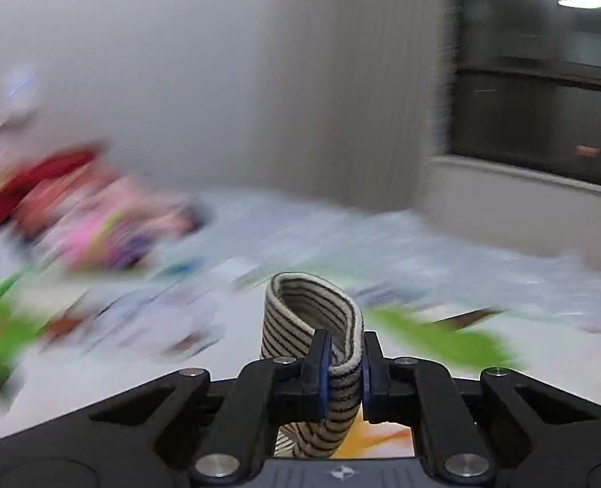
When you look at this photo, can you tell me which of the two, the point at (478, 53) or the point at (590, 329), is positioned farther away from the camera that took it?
the point at (478, 53)
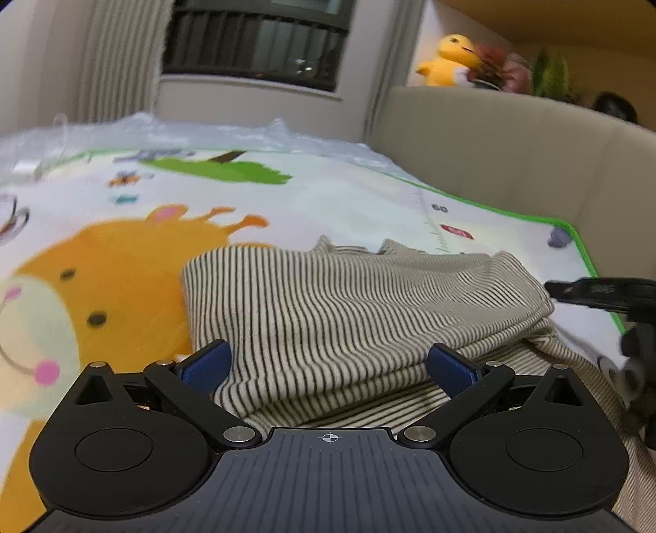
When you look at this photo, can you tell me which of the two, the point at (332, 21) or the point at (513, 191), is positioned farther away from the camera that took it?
the point at (332, 21)
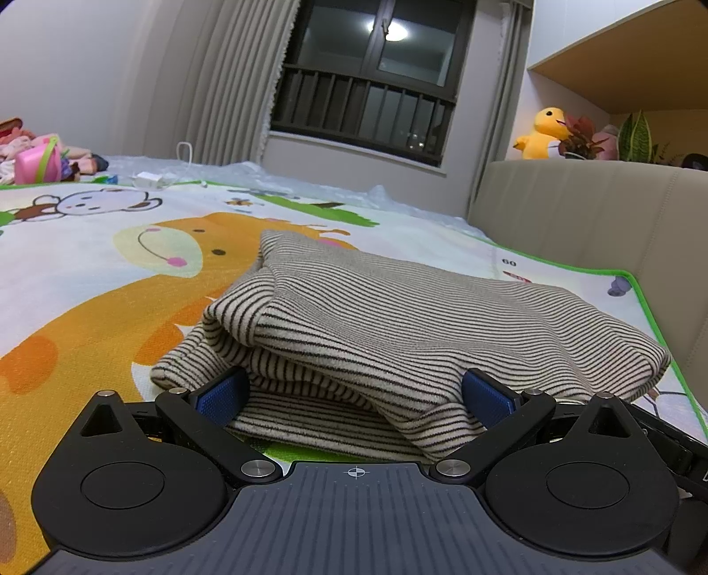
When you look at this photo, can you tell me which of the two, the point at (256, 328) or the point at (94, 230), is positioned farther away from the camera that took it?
the point at (94, 230)
